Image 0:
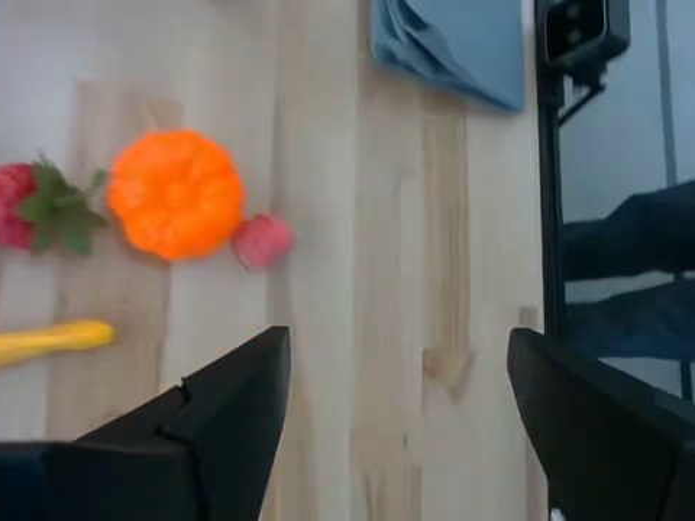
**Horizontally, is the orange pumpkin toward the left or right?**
left

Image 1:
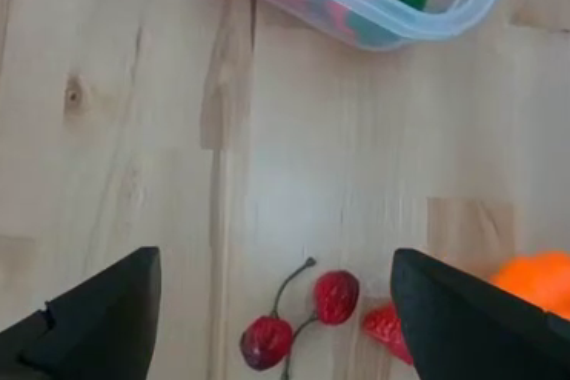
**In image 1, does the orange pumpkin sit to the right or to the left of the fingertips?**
right

